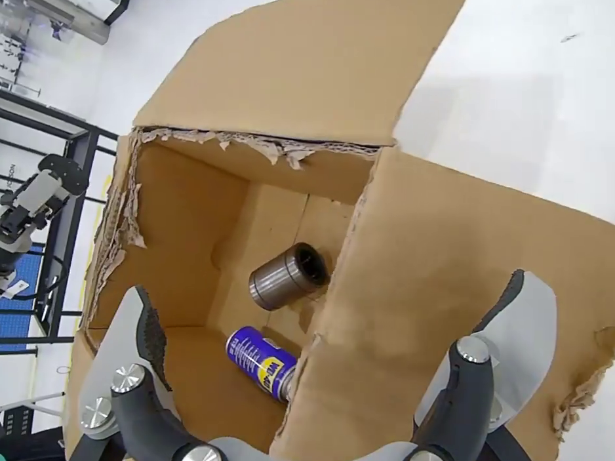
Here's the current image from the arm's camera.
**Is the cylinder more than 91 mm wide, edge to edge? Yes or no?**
no

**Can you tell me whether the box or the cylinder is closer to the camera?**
the cylinder

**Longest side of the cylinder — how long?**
86 mm

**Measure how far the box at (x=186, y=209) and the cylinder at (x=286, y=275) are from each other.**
163 mm

